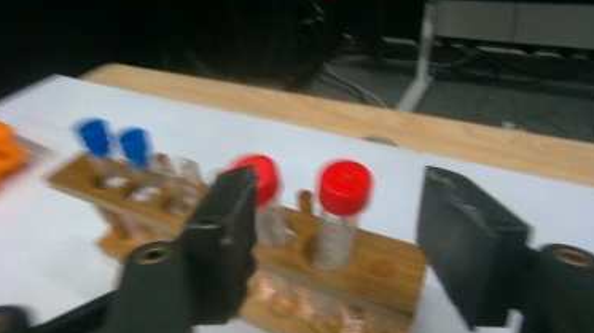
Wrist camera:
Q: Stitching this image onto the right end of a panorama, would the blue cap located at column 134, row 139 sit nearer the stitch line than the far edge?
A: yes
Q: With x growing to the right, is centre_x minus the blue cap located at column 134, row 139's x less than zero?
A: no
